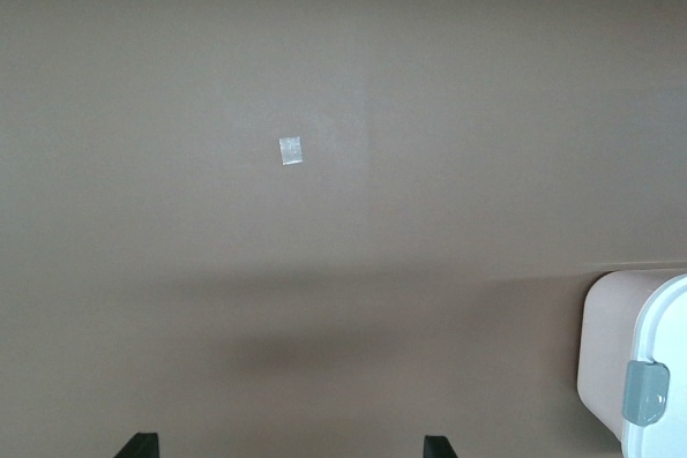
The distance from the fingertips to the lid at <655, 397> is 0.444 m.
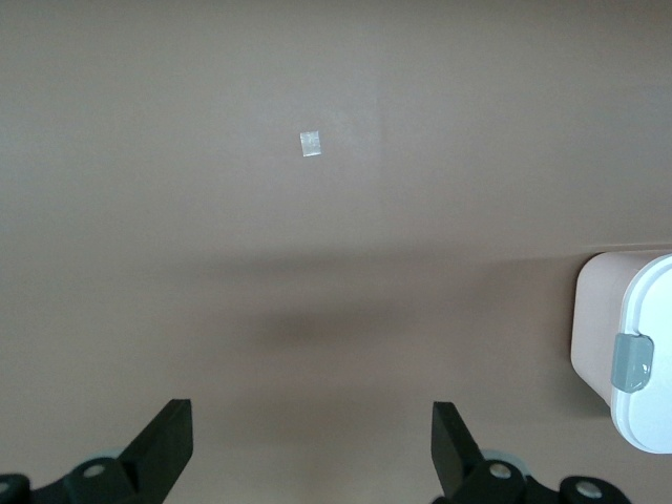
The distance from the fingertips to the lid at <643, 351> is 0.442 m.
